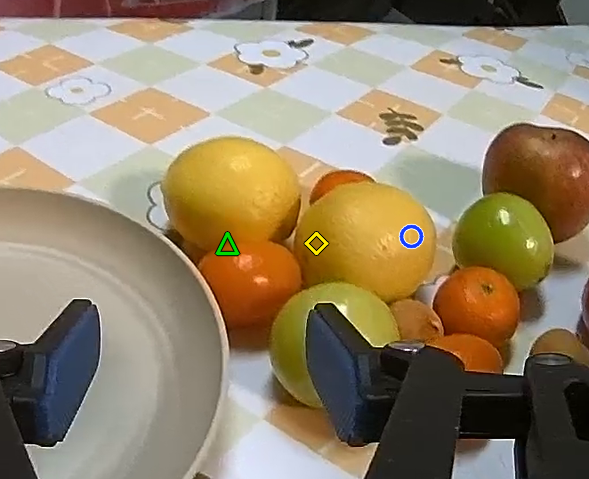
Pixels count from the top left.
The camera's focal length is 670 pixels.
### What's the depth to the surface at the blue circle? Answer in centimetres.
I'd estimate 27.4 cm.

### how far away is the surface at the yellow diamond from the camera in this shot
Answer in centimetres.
The depth is 27.1 cm.

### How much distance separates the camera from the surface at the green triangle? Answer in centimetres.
It's roughly 28.8 cm from the lens.

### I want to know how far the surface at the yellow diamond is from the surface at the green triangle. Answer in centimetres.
Just about 4.1 cm.

